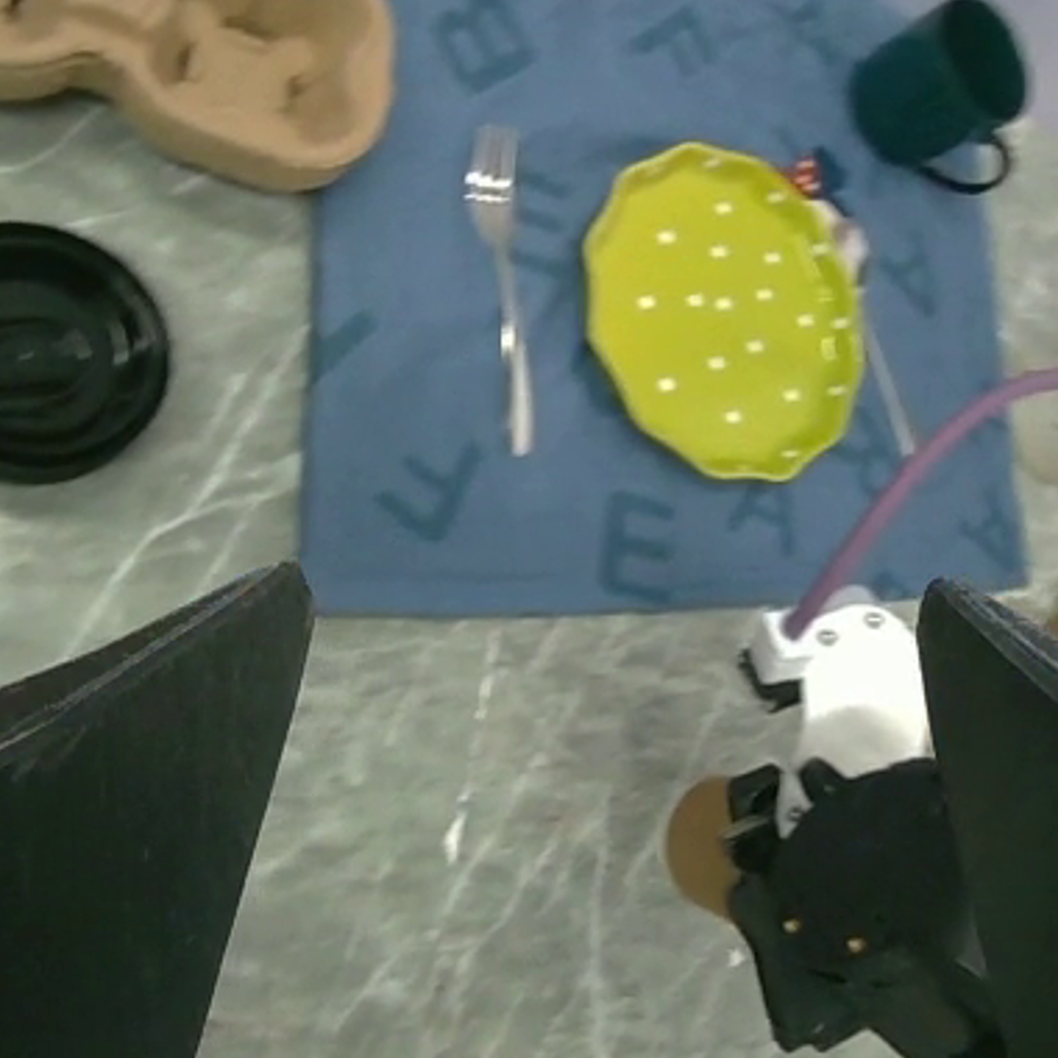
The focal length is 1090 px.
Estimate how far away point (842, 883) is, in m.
0.275
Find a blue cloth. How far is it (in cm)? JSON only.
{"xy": [566, 15], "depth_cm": 60.5}
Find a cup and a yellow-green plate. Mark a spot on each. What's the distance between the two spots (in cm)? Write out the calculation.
Cup: pixel (945, 84), depth ~ 67.4 cm
Yellow-green plate: pixel (722, 293), depth ~ 63.1 cm
Difference across the image ~ 19.7 cm
Depth difference = 67.4 - 63.1 = 4.3 cm
Straight-line distance = sqrt(difference across the image**2 + depth difference**2) = sqrt(19.7**2 + 4.3**2) = 20.2 cm
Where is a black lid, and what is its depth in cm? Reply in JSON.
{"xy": [29, 343], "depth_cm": 40.0}
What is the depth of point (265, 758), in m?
0.136
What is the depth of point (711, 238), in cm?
63.2
